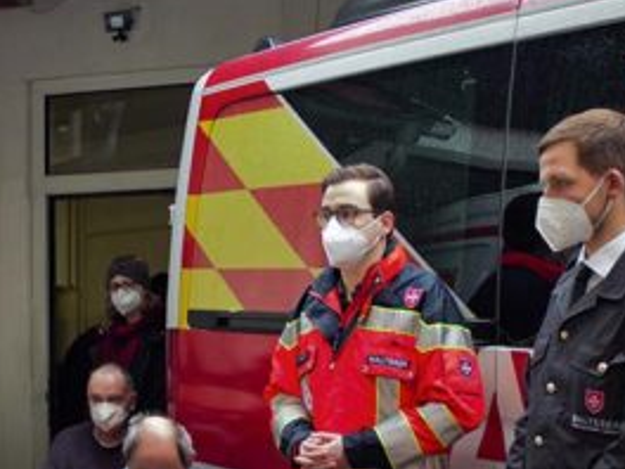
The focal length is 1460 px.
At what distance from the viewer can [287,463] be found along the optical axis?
4578 millimetres

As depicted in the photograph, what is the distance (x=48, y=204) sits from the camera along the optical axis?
8.57m

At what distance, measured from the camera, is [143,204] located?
8.62 metres

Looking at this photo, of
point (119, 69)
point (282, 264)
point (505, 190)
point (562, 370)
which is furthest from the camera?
point (119, 69)

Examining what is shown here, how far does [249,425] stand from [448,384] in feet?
3.86

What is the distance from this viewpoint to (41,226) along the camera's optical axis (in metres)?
8.52

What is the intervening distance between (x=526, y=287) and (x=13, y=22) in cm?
536

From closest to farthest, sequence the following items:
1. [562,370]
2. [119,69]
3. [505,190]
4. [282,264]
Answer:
[562,370] → [505,190] → [282,264] → [119,69]

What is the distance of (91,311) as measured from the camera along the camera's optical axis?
879cm

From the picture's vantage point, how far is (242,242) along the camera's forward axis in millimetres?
4999

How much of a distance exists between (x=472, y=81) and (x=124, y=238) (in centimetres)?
486

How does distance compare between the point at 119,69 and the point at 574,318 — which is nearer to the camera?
the point at 574,318

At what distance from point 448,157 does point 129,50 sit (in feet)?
14.0

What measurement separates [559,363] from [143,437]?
1.73 metres

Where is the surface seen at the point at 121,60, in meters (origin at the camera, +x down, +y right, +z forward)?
(-0.98, -1.08, 8.22)

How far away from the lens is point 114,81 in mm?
8290

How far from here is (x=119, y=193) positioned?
842cm

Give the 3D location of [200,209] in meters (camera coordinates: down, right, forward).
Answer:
(-0.09, -0.41, 5.25)

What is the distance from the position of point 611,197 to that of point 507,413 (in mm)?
785

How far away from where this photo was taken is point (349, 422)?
13.2ft

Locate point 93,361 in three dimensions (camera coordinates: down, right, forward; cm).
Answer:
(63, -109, 719)

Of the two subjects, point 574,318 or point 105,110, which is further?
point 105,110

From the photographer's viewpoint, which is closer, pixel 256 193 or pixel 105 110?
pixel 256 193
